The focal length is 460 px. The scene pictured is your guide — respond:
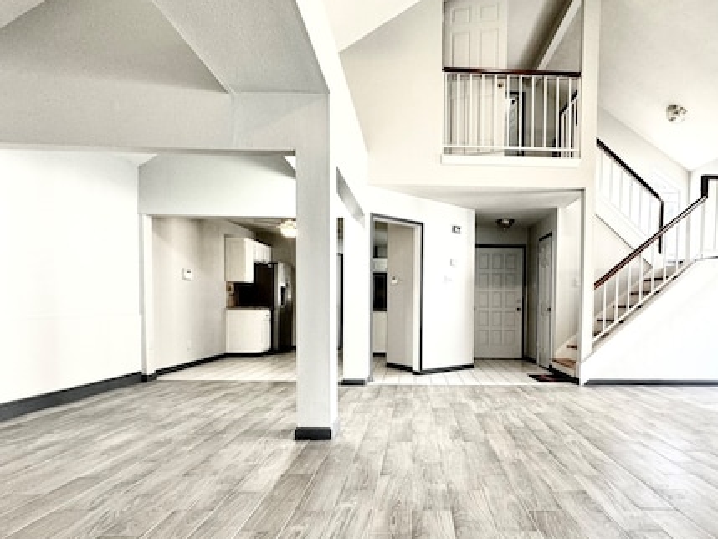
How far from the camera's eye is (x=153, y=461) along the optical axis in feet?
10.1

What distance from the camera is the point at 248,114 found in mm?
3642

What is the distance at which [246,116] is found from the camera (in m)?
3.64

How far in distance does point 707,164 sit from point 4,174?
924 centimetres

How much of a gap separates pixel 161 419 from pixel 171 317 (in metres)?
2.96

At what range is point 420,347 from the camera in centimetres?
643

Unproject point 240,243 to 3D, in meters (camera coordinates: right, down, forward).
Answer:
(-2.01, -0.39, 8.63)

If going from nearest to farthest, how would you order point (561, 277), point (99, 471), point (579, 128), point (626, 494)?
point (626, 494), point (99, 471), point (579, 128), point (561, 277)

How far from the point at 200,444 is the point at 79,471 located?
0.72 meters

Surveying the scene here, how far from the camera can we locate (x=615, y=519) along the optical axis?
191 centimetres

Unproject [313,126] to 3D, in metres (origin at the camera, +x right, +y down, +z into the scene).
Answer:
(-0.29, -1.01, 3.57)

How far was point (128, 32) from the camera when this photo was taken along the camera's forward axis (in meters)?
3.75

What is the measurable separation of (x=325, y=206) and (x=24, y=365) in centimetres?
319

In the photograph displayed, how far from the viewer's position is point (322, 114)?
3.57 metres

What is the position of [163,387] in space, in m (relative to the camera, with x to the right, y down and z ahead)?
(-2.30, 1.47, 5.84)

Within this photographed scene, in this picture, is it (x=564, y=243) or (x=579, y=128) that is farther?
(x=564, y=243)

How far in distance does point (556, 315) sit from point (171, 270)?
569 cm

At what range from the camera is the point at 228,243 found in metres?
8.67

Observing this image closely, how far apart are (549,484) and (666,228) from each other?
4428 mm

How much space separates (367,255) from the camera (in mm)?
5768

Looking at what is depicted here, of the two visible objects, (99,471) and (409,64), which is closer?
(99,471)

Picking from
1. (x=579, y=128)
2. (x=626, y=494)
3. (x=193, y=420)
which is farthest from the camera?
(x=579, y=128)

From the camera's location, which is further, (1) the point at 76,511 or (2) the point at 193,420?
(2) the point at 193,420
